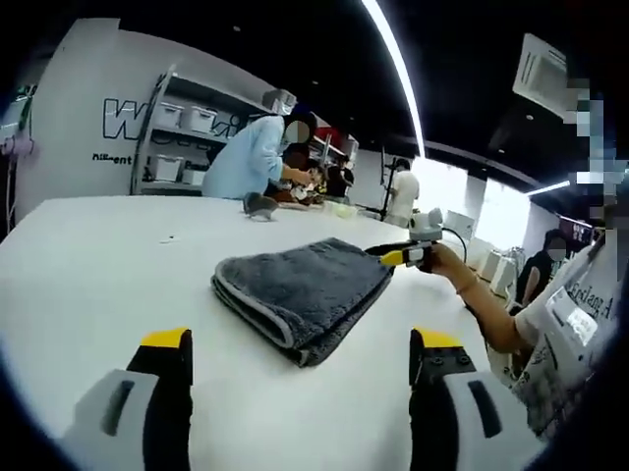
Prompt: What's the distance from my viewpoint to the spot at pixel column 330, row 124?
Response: Roughly 4.58m from the viewpoint.

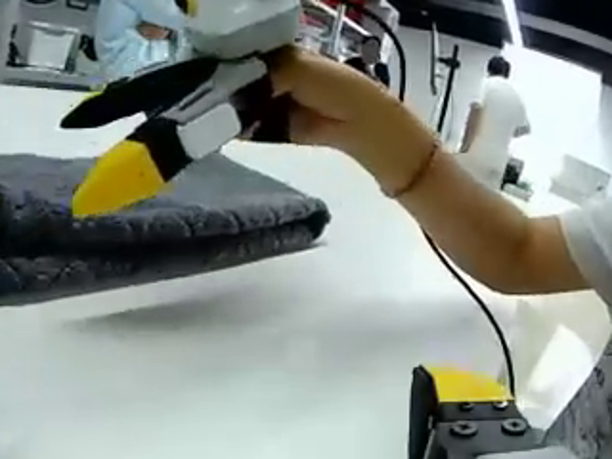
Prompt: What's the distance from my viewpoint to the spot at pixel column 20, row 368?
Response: Roughly 0.14m from the viewpoint.

